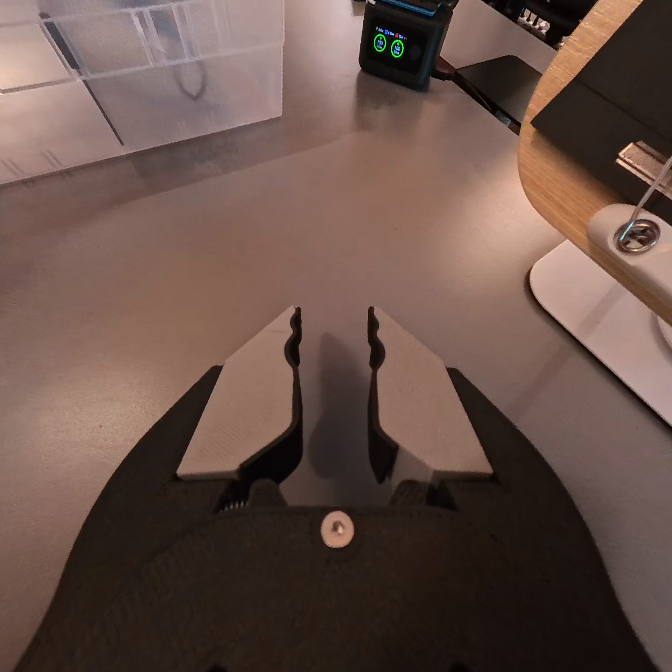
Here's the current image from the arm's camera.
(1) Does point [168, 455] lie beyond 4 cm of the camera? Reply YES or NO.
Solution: YES.
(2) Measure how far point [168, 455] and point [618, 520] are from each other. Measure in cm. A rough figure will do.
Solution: 22
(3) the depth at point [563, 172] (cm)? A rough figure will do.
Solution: 12
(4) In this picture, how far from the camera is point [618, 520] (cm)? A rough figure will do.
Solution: 15
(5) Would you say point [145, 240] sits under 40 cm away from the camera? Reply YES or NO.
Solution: YES.
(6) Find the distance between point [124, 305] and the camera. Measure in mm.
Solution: 173
